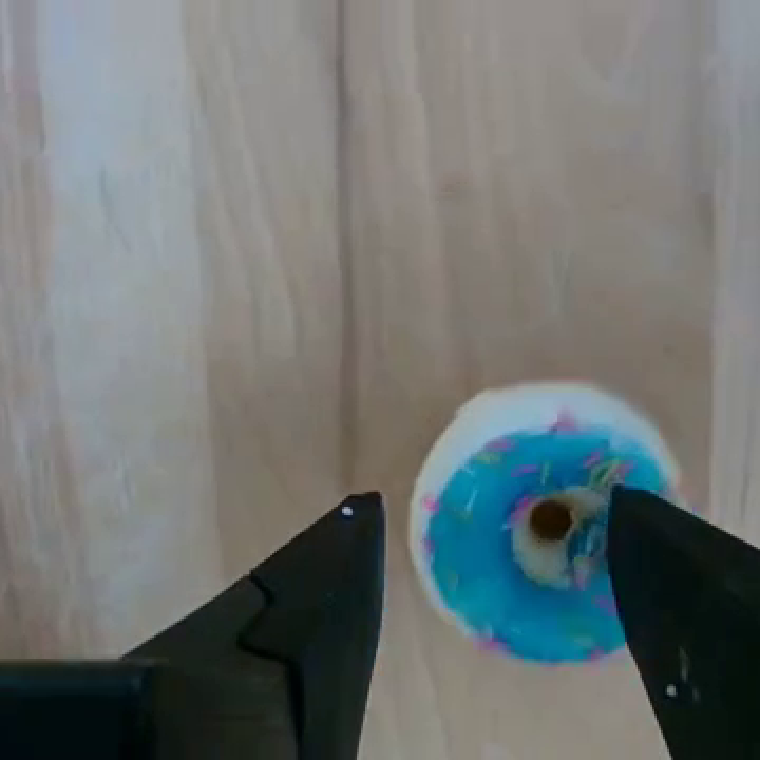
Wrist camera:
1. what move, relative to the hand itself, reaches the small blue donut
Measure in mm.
Right 10 mm, down 22 mm, back 1 mm
